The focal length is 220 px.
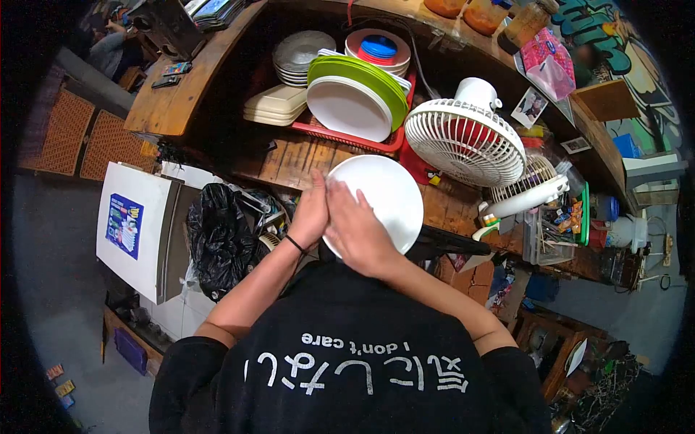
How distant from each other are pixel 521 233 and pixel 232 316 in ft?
2.764

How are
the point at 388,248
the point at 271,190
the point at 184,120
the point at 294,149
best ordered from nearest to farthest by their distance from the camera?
1. the point at 184,120
2. the point at 388,248
3. the point at 294,149
4. the point at 271,190

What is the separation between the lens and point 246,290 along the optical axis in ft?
1.061

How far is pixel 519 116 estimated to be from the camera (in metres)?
0.344

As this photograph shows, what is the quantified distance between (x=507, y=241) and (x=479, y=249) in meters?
0.136

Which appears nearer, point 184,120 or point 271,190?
point 184,120

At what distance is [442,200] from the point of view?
0.577 meters

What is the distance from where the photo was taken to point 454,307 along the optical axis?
316mm

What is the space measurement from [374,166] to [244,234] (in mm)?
471

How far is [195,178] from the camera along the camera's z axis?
1500 mm

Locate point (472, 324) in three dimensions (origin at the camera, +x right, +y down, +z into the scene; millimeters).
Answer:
(192, 162, 295)

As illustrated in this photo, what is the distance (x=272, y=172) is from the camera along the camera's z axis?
0.535m

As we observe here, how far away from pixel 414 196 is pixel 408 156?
0.561ft

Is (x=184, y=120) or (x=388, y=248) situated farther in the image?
(x=388, y=248)

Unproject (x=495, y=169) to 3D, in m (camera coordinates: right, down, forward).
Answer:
(0.211, -0.081, 0.276)

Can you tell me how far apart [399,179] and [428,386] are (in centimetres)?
35.1

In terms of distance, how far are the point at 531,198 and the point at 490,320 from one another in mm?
281

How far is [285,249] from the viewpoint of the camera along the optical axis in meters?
0.330

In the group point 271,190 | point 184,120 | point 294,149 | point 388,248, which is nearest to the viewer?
point 184,120

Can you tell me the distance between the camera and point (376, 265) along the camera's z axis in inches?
13.85

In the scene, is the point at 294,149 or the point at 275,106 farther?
the point at 294,149

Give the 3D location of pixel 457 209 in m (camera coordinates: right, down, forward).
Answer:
(0.293, -0.040, 0.582)

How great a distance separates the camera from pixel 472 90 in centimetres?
29.9
